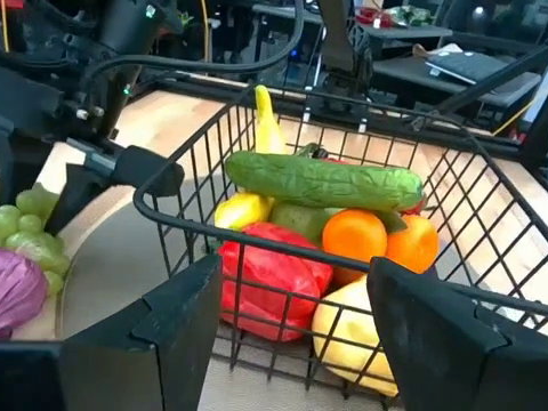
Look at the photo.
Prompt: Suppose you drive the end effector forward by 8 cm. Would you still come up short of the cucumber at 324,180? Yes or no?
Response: Yes

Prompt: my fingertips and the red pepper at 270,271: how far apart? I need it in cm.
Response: 12.7

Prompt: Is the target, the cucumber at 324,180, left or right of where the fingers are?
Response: right

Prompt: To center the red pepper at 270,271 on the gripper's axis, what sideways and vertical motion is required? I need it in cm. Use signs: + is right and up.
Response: -0.7, -6.2

